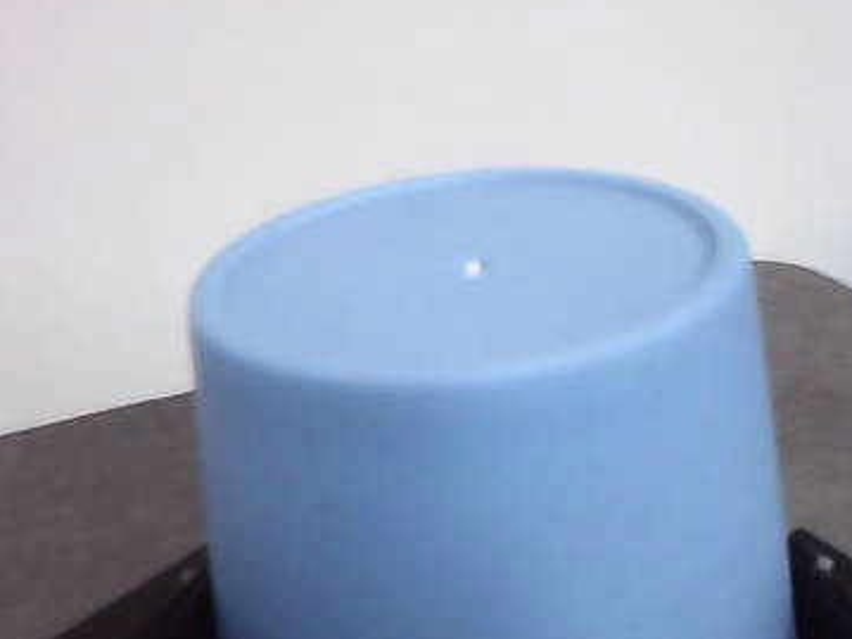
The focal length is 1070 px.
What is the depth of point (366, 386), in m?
0.087
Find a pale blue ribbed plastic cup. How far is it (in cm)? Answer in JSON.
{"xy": [499, 540], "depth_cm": 8.8}
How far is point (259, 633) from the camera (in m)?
0.099
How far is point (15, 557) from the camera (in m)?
0.574
